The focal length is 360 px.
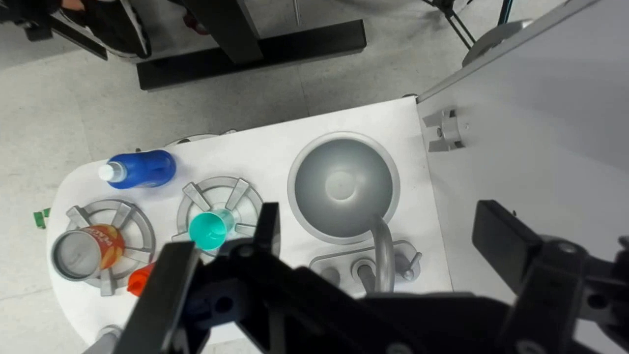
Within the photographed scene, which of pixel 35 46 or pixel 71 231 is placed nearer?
pixel 71 231

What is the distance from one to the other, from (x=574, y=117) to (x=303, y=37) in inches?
30.90

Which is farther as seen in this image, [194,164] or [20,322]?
[20,322]

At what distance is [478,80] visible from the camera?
33.3 cm

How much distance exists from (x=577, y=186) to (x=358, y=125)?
31.9 centimetres

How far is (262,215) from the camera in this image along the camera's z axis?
0.143m

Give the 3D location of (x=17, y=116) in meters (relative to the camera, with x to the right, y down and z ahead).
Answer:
(-0.812, -0.168, 0.983)

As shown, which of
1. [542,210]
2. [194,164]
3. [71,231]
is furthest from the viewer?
[194,164]

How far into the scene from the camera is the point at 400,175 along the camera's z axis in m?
0.521

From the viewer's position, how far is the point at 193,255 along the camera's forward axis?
0.363ft

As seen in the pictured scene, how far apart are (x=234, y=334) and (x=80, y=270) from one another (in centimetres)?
22.6

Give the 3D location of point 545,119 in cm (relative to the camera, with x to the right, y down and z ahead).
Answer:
(16.0, -4.1, 25.2)

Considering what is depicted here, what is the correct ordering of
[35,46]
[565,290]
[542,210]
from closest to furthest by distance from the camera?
[565,290], [542,210], [35,46]

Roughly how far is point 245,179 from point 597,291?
446mm

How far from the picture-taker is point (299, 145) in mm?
526

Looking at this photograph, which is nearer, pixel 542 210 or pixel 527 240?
pixel 527 240

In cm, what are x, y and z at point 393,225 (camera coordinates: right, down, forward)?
(11.3, 6.8, 52.3)

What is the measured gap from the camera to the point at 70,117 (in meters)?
0.979

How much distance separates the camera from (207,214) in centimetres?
45.7

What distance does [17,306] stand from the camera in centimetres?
101.7

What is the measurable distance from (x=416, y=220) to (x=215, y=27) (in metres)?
0.496

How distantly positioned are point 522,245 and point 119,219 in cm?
52.0

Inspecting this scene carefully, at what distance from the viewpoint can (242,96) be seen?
965 mm
